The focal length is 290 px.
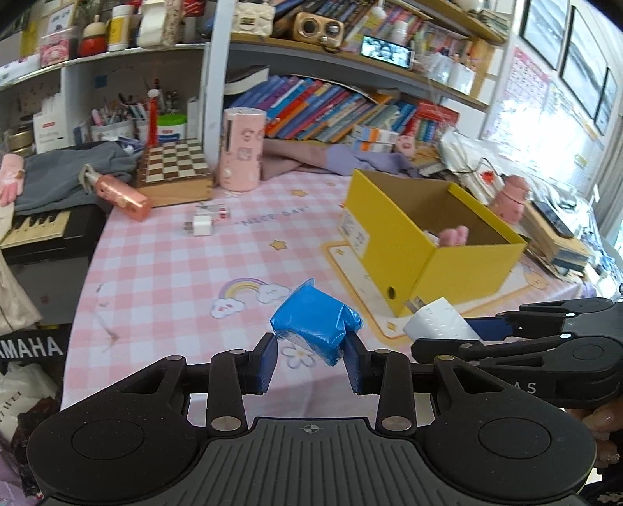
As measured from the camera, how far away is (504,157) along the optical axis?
139.6 centimetres

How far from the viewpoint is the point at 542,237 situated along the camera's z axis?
58.7 centimetres

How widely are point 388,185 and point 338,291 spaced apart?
0.725ft

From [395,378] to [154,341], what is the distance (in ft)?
0.92

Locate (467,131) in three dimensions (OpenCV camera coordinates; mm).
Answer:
(618, -547, 952)

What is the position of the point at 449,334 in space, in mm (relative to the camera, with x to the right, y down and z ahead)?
(95, 46, 184)

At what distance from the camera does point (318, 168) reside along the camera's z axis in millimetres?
728

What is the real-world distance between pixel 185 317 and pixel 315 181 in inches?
18.67

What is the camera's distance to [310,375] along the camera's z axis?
0.29m

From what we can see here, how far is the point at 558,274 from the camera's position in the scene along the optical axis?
22.61 inches

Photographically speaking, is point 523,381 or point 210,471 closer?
point 210,471

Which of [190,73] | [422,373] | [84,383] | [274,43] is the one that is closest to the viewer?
[422,373]

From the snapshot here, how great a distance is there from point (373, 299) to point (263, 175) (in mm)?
389

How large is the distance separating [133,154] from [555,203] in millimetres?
2399

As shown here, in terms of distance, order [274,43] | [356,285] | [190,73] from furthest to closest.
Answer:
[190,73] → [274,43] → [356,285]

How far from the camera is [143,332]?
0.28m

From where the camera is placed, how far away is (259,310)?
0.34 metres

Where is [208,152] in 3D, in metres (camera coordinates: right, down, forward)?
(-0.253, -0.282, 0.636)

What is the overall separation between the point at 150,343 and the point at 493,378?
1.016 ft

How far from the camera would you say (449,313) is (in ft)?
0.65

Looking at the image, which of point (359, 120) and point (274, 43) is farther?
point (359, 120)

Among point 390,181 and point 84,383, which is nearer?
point 84,383

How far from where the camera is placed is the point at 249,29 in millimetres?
487
